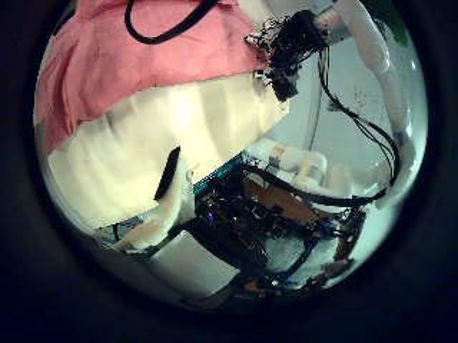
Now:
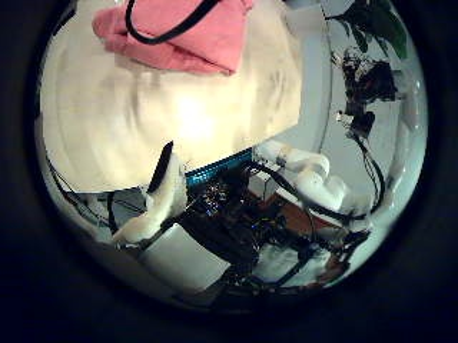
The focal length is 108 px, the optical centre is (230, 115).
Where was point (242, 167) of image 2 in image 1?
[236, 170]
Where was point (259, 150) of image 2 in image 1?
[251, 150]
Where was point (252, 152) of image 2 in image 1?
[243, 152]
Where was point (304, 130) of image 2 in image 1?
[295, 115]
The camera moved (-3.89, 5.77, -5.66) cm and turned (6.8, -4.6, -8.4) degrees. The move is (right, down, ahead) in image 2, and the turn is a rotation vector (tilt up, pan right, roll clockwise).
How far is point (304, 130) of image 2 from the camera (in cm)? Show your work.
In image 1: (295, 115)
Lens distortion: too large to triangulate
Depth ≈ 104.0 cm
